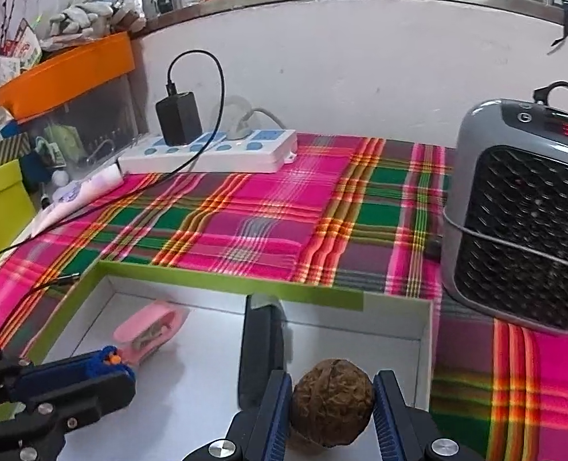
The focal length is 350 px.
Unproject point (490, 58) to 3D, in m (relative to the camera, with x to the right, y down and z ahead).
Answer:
(0.256, -0.241, 0.368)

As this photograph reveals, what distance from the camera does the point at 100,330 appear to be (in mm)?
234

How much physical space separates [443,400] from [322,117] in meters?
0.448

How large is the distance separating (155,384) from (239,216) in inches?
6.74

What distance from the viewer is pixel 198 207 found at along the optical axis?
35.4 cm

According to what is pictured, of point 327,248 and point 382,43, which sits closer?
point 327,248

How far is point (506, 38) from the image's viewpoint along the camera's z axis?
34.1 cm

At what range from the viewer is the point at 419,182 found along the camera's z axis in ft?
1.125

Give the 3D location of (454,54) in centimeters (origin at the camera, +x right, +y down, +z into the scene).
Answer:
(21.2, -24.5, 38.8)

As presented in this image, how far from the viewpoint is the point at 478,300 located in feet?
0.604

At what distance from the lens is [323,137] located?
46.4 centimetres

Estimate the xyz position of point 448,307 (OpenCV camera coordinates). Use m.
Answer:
(0.105, 0.047, 0.204)

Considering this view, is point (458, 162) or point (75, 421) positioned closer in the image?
point (75, 421)

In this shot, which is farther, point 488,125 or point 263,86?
point 263,86

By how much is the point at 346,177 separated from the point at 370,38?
22.5 centimetres

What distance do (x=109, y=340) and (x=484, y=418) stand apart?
0.248m

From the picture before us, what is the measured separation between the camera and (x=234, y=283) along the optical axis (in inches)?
8.27

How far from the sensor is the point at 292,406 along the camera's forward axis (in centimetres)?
10.4

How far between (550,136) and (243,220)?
245mm

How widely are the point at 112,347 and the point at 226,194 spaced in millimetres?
238

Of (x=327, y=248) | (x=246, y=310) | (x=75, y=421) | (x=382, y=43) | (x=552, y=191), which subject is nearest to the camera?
(x=75, y=421)

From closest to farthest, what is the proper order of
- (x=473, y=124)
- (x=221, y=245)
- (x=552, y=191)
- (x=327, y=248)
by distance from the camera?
(x=552, y=191)
(x=473, y=124)
(x=327, y=248)
(x=221, y=245)

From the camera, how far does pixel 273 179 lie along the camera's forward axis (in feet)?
1.246
